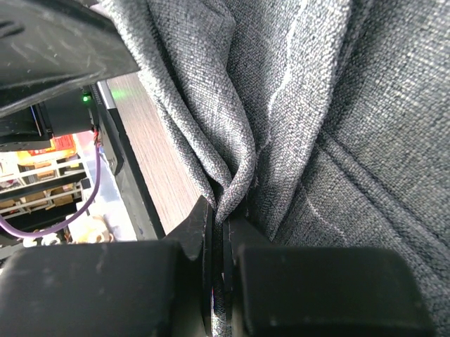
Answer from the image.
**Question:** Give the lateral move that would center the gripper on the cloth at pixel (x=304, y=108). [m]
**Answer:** 0.027 to the right

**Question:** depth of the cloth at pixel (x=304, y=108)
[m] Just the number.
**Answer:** 0.087

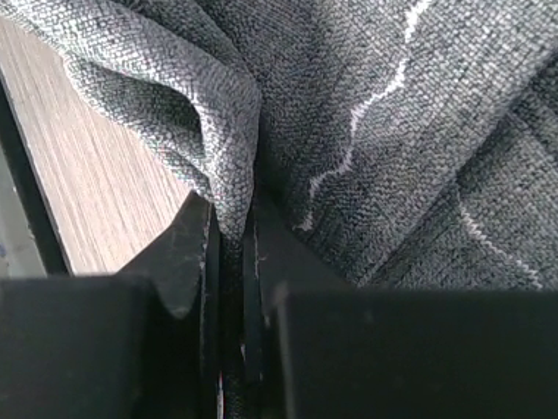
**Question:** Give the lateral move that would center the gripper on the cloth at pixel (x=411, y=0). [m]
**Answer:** 0.030 to the right

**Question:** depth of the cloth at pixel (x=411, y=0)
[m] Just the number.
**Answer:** 0.097

